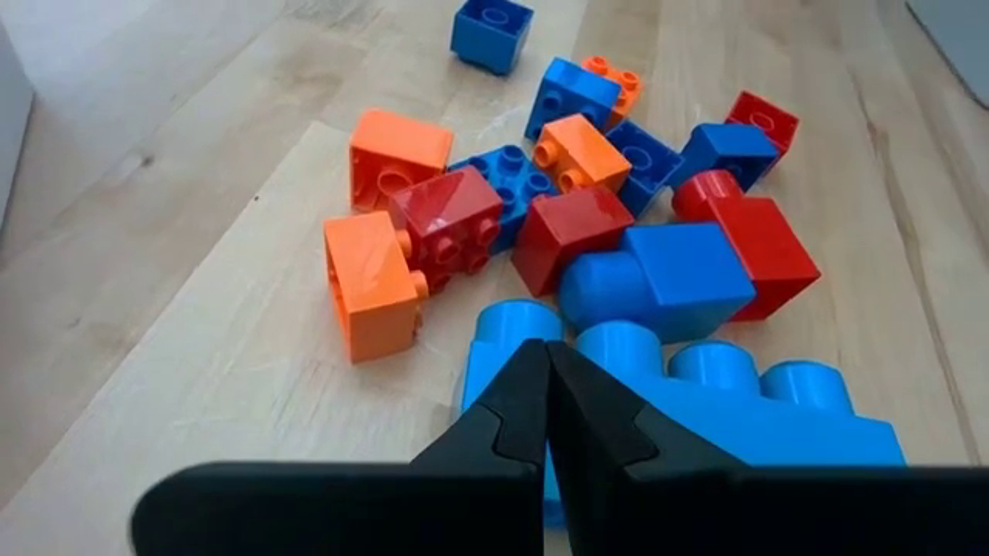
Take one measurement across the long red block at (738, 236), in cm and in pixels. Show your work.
Physical size: about 5.7 cm
Edge pixels: (699, 175), (781, 304)
Size in the image = sqrt((781 - 699)^2 + (304 - 175)^2) = 153 px
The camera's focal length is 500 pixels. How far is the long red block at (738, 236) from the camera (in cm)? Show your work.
Depth = focal length * physical size / size in the image = 500 * 5.7 / 153 = 18.6 cm
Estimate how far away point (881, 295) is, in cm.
22.3
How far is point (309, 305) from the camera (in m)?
0.159
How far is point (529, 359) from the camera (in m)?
0.092
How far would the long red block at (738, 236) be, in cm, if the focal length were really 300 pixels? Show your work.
Depth = focal length * physical size / size in the image = 300 * 5.7 / 153 = 11.2 cm
